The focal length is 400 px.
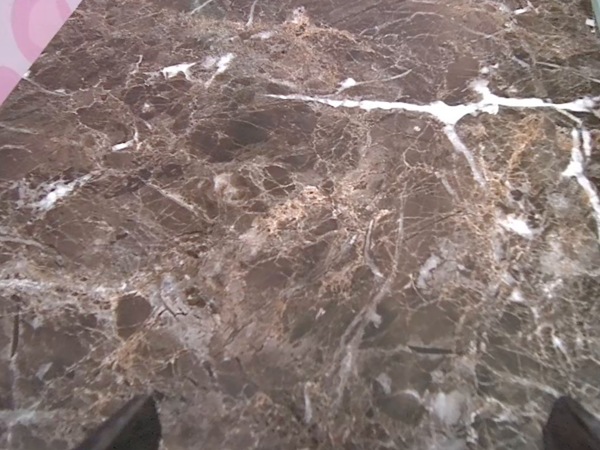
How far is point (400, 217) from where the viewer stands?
18.7 centimetres

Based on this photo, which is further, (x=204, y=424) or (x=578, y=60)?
(x=578, y=60)

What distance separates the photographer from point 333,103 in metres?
0.22

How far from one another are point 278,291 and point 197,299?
0.04 meters

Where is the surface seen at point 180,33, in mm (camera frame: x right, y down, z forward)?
(-78, -119, 267)

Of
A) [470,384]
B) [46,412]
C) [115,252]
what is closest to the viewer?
[470,384]

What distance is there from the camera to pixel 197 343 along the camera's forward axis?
178 mm

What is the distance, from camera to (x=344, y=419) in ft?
0.51

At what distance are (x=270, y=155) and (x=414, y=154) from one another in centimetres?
7.6

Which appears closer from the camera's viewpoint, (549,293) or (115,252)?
(549,293)

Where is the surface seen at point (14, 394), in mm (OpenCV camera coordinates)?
(-113, 63, 182)

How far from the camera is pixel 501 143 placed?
19.5cm

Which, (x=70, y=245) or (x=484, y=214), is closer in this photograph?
(x=484, y=214)

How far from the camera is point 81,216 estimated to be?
21.5cm

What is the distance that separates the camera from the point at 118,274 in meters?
0.20

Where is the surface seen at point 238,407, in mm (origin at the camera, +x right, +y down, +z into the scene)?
(-23, 65, 165)

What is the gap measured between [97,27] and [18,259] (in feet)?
0.53

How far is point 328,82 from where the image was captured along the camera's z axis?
23.0 centimetres

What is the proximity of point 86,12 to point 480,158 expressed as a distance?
0.28 m

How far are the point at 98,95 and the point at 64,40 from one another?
63 mm

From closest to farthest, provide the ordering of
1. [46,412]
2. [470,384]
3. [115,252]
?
[470,384], [46,412], [115,252]

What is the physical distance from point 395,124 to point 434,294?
0.09 m

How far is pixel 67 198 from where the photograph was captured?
22.1 centimetres
